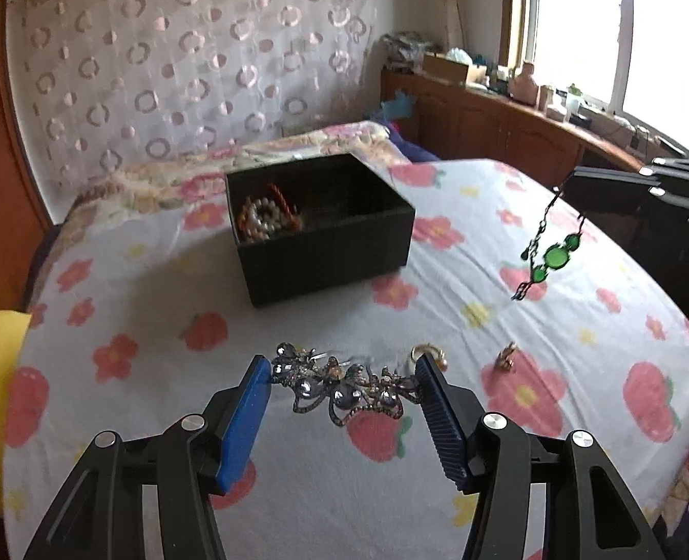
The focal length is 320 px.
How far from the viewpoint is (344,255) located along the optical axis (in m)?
0.220

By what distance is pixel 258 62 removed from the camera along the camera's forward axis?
5.066 feet

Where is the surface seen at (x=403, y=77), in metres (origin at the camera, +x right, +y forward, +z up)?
(0.389, 1.735, 1.324)

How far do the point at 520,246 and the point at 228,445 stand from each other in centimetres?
31.2

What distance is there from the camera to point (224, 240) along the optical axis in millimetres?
284

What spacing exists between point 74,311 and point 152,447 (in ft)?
0.824

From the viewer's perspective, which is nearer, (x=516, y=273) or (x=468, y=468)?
(x=468, y=468)

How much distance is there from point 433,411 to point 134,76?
2.071 metres

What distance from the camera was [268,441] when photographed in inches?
6.01

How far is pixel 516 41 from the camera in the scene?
1.303 metres

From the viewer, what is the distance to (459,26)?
4.851 feet

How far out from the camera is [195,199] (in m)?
0.889

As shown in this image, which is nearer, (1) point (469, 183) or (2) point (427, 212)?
(2) point (427, 212)

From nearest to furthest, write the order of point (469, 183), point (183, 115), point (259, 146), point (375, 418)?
point (375, 418), point (469, 183), point (259, 146), point (183, 115)

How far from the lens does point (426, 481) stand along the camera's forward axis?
0.447 feet

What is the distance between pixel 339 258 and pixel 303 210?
0.371 feet

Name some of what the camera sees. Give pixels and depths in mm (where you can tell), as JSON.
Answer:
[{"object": "small earring", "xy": [505, 358], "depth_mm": 187}, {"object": "dark jewelled hair comb", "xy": [340, 389], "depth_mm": 113}, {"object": "green-stone necklace", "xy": [551, 256]}, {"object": "black box", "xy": [325, 251], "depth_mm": 211}, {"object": "gold ring", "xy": [442, 360]}, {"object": "cluttered window counter", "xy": [523, 107]}]

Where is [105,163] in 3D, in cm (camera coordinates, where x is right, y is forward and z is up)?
(-149.1, 144.6, 72.8)
